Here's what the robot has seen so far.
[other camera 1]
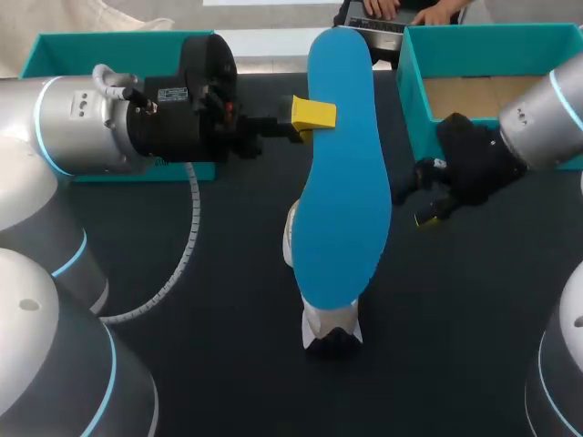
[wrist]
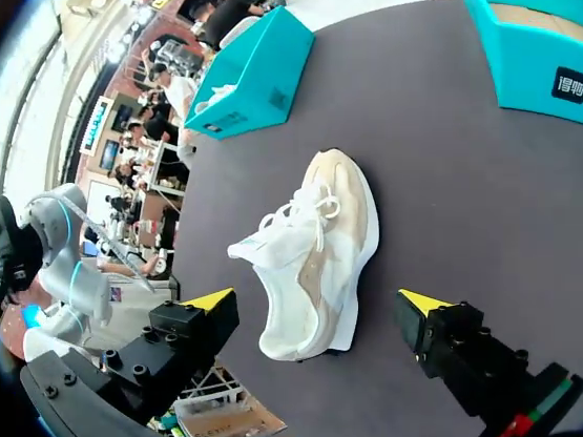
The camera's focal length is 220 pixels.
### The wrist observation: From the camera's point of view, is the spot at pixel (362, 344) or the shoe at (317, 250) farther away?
The spot at pixel (362, 344)

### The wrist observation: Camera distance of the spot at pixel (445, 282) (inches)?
8.0 in

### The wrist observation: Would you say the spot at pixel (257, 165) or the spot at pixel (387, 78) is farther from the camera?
The spot at pixel (257, 165)

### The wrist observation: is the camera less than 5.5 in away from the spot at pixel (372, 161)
No

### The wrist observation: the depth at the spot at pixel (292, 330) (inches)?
9.8 in

